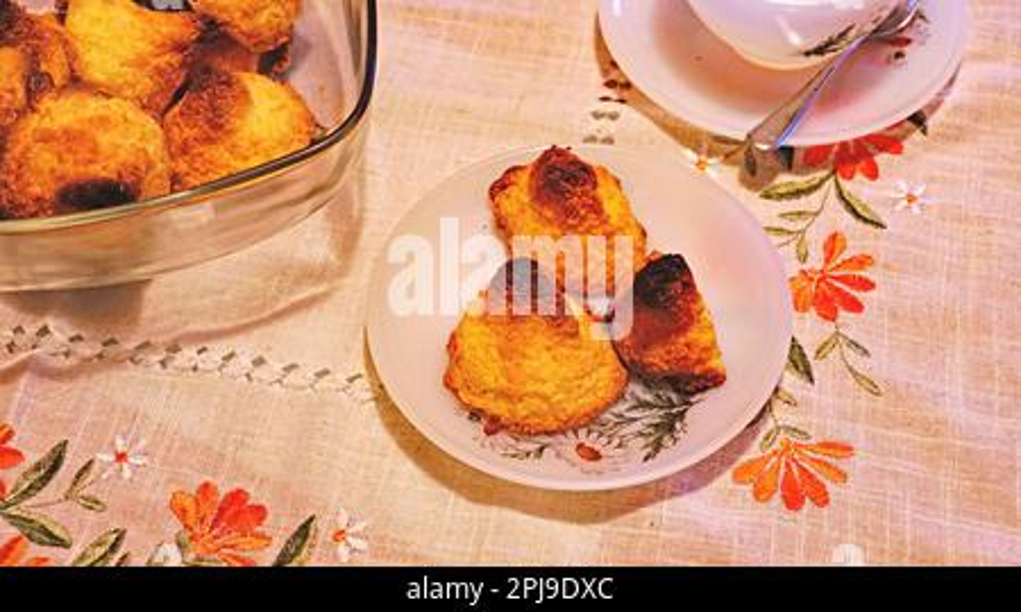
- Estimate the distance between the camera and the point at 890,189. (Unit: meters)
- Looks like 0.658 m.
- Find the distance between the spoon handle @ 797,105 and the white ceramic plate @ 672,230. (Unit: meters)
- Approximately 0.075 m.
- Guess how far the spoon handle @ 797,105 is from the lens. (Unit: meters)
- The spoon handle @ 797,105 sits about 0.662 m away.
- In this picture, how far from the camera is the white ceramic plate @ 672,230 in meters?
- 0.634 m from the camera.
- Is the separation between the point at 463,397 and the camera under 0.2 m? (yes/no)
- No
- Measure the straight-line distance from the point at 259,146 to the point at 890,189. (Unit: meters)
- Around 0.237 m.
